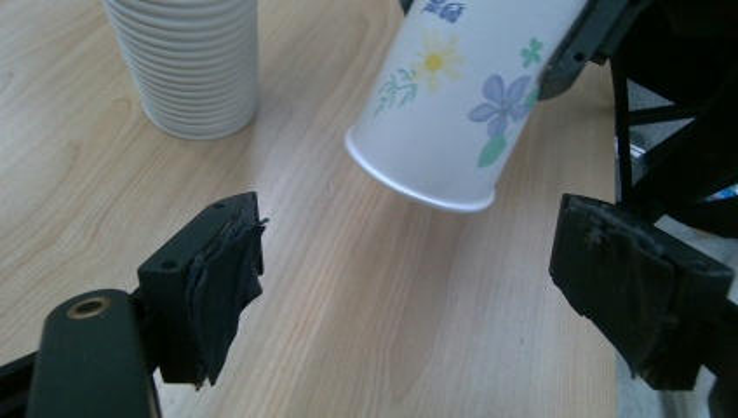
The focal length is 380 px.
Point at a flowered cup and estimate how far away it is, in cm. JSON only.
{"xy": [432, 136], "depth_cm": 13.1}
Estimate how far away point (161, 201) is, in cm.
21.4
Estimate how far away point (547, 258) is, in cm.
25.7
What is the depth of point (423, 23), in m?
0.125
